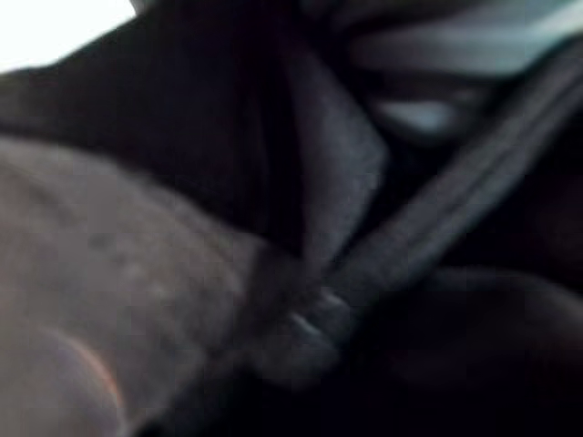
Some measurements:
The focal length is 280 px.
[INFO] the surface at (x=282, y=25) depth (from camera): 7.3 cm.
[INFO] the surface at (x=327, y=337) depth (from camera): 6.1 cm.
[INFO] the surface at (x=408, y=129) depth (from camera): 7.0 cm.
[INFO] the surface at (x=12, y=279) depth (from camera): 11.1 cm.
